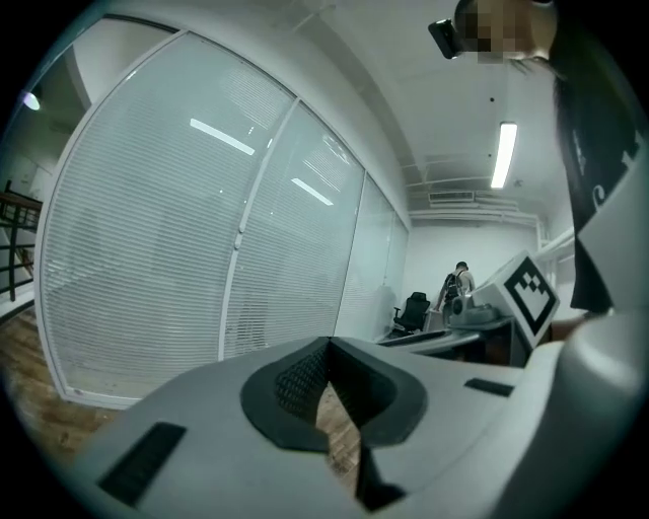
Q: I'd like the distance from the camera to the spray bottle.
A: I don't see the spray bottle anywhere in the frame.
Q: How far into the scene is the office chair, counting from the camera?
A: 3.33 m, roughly.
